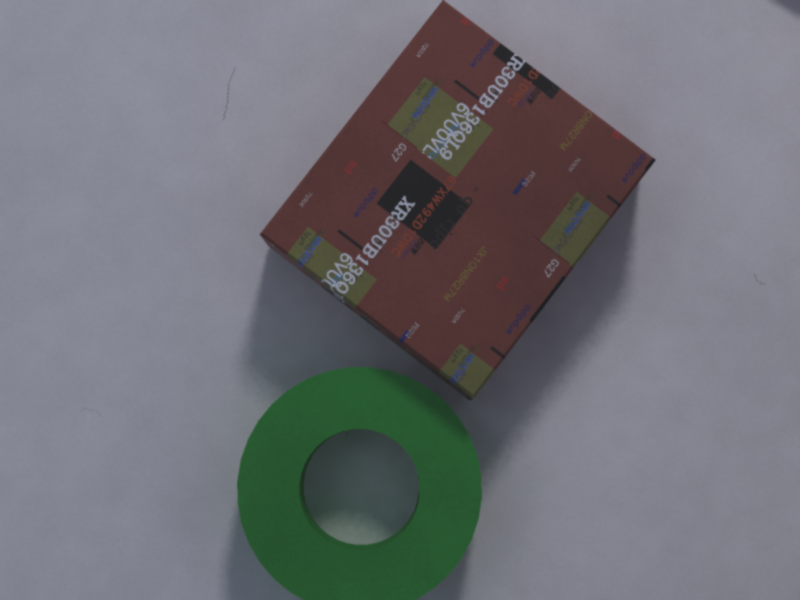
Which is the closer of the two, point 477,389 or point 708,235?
point 477,389

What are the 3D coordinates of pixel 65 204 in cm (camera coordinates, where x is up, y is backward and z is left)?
(2.7, -42.2, 9.4)

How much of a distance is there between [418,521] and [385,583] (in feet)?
0.060

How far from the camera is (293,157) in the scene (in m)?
0.423

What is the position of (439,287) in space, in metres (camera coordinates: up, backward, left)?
(0.003, -0.392, -0.010)

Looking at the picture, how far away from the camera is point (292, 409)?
39.8 centimetres

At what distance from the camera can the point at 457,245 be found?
15.48 inches

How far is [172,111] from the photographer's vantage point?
0.424 metres

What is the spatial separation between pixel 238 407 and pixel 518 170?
102 millimetres

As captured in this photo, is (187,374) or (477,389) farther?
(187,374)

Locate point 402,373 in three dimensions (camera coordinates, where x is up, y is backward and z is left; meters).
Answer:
(-0.021, -0.418, -0.001)

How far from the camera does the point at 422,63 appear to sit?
39.7 centimetres

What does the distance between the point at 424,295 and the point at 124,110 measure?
0.343ft

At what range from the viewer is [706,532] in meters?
0.414

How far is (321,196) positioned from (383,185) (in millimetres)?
17

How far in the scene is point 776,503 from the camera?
41.5 cm

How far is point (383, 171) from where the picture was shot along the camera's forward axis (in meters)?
0.395

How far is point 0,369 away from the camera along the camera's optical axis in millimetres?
418

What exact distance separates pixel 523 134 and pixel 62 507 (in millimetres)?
163

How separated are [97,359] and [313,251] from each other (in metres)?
0.073
